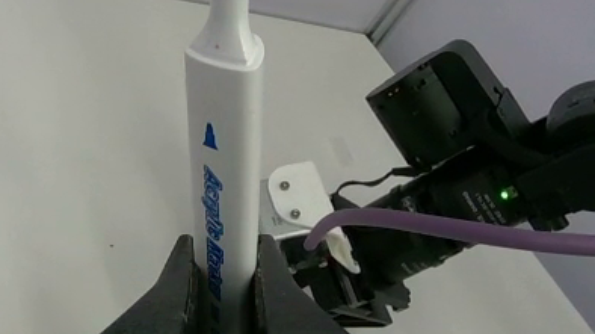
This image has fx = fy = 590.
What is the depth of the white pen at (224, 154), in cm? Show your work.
True size ≈ 1.1 cm
Edges: (191, 154), (260, 154)
Size in the image = 260 − 191 = 69 px
Distance = focal length × true size / size in the image = 590 × 1.1 / 69 = 9.4 cm
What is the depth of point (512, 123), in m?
0.341
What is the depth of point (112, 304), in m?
0.420
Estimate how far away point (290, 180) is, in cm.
34.9
